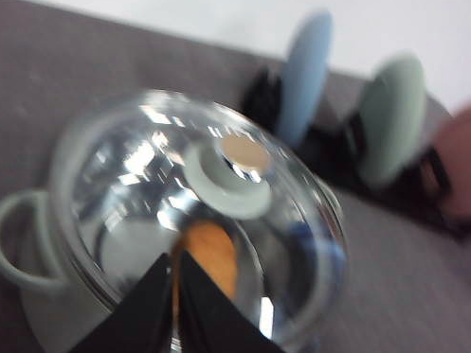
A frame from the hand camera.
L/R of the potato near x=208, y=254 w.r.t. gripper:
Right
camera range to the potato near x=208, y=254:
13 inches
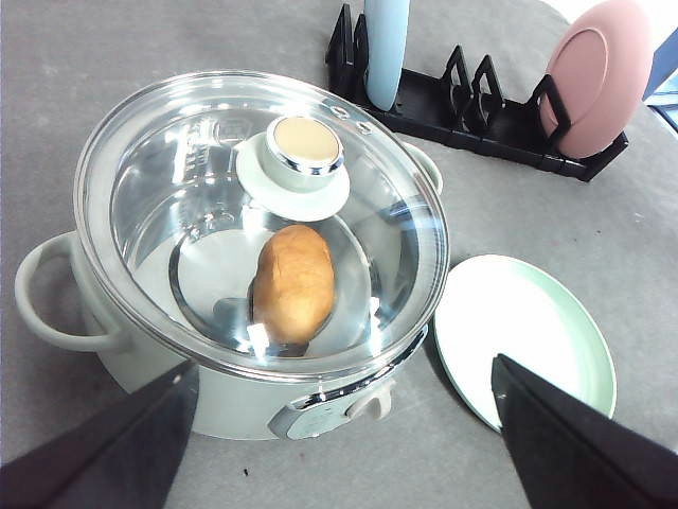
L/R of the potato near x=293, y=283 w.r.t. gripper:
Left
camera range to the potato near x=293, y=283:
13 inches
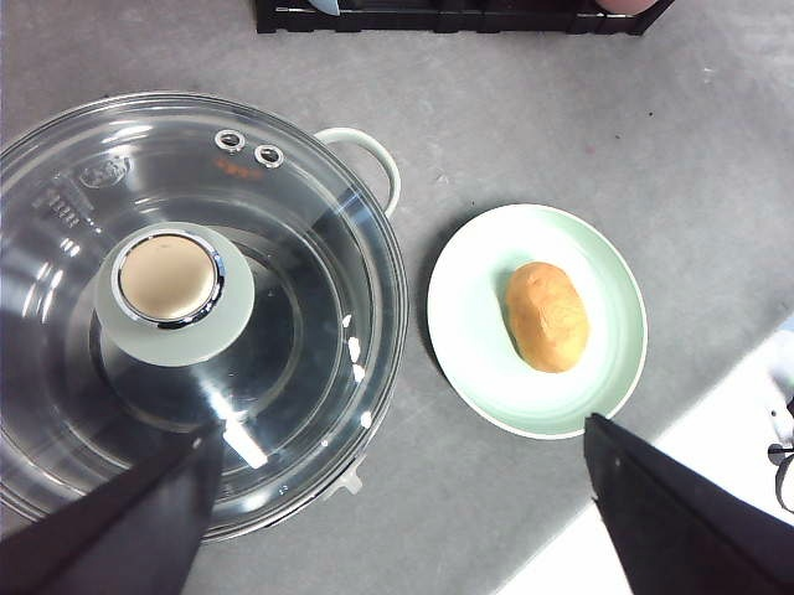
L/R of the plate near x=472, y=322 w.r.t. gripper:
Right
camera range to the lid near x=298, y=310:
16 inches
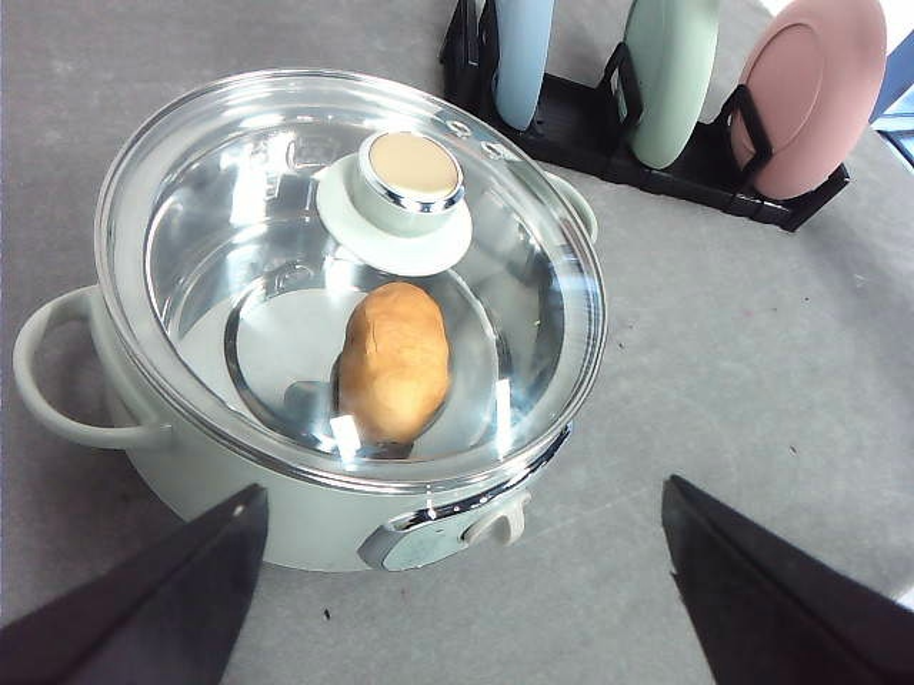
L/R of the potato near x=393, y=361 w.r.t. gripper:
Left
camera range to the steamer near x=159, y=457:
11 inches
